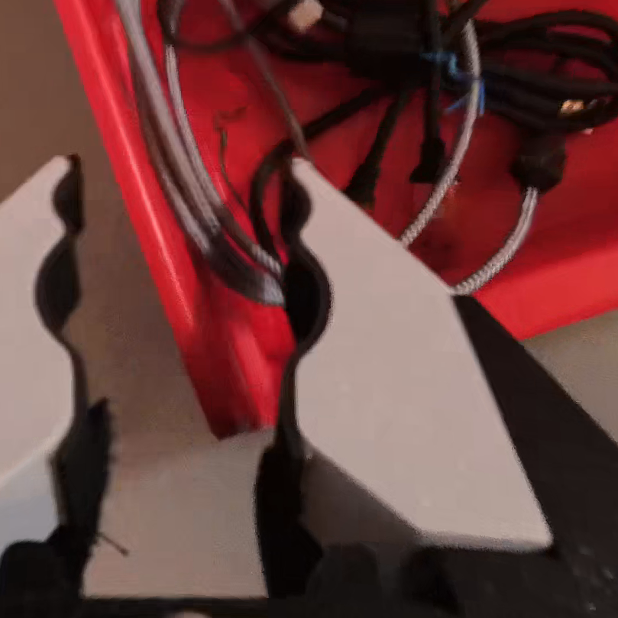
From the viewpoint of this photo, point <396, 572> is 7.4 centimetres away.
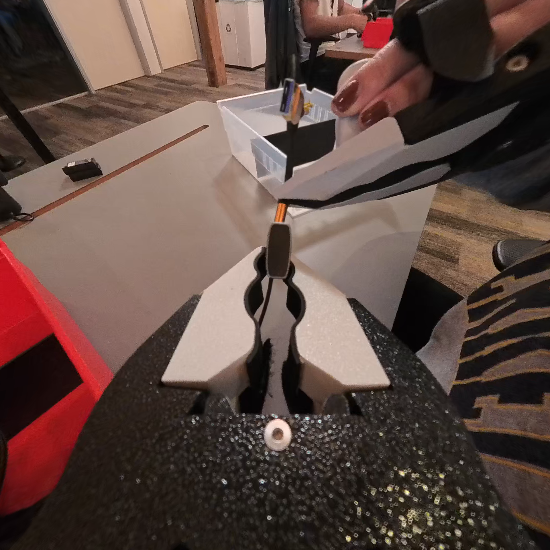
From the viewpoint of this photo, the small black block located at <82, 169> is 46.1 centimetres away.
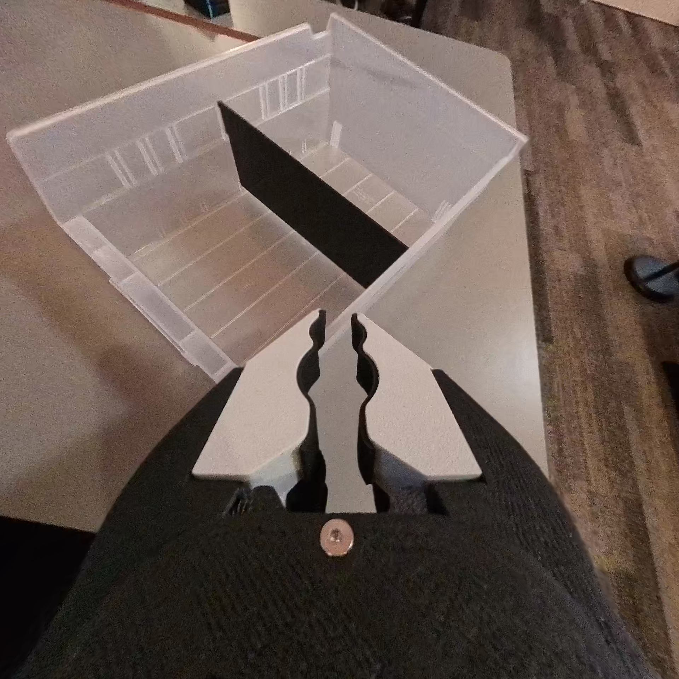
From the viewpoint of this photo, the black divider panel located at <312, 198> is 22.6 centimetres away.
